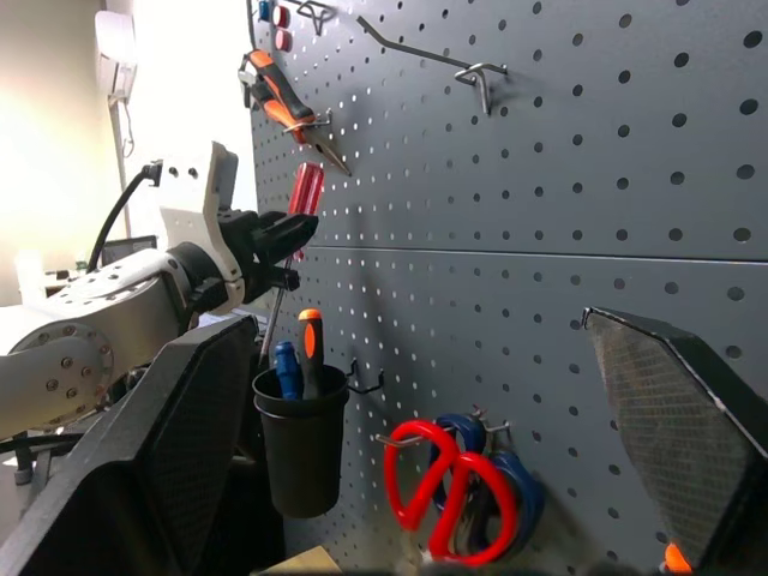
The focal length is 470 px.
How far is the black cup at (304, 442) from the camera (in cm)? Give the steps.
True size ≈ 6.8 cm
Edges: (265, 446), (342, 439)
Apparent size = √((342 - 265)² + (446 - 439)²) = 77 px
Distance = focal length × true size / apparent size = 470 × 6.8 / 77 = 41.5 cm
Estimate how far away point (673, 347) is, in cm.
7.6
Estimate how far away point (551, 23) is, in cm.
23.7
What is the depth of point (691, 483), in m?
0.07
